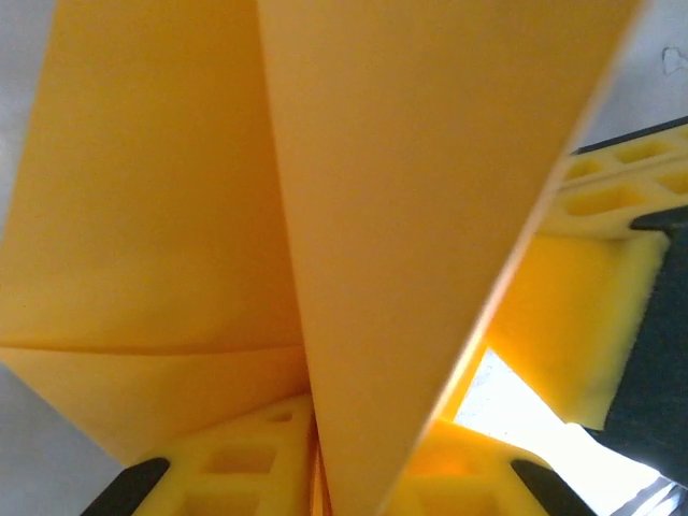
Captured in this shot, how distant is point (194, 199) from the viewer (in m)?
0.070

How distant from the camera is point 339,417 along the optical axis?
0.213 feet

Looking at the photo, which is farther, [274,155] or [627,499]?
[627,499]

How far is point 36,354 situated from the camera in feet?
0.223

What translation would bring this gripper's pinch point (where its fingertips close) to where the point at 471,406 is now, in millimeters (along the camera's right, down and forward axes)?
(41, 11, 36)

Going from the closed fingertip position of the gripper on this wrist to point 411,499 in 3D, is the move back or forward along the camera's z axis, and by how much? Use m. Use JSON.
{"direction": "back", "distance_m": 0.039}

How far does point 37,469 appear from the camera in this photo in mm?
74

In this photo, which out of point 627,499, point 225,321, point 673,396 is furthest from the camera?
point 627,499

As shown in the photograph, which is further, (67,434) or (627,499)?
(627,499)

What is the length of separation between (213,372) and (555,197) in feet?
0.230

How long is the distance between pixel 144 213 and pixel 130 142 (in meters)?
0.011

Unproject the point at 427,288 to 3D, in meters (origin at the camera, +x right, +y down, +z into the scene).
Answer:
(0.011, 0.003, 0.053)

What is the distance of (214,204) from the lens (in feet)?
0.235

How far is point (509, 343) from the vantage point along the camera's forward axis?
0.236ft

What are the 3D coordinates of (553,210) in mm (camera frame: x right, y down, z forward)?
(35, -8, 68)

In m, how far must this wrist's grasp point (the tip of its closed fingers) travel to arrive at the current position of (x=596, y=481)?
0.168

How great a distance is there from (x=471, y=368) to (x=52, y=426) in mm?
102

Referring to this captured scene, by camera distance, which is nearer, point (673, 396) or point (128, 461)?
point (673, 396)

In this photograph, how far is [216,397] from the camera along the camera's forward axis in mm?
83

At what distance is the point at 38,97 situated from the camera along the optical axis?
0.189ft

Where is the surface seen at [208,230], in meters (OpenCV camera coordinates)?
(-0.022, -0.005, 0.073)

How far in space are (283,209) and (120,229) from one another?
0.027m

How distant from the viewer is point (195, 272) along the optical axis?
7.4 centimetres

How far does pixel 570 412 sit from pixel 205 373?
0.063 m

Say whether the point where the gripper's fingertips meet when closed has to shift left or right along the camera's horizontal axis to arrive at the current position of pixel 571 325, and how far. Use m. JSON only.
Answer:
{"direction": "right", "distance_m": 0.033}

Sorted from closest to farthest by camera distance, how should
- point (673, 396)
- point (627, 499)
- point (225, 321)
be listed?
point (673, 396) → point (225, 321) → point (627, 499)

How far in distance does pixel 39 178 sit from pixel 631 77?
0.137 meters
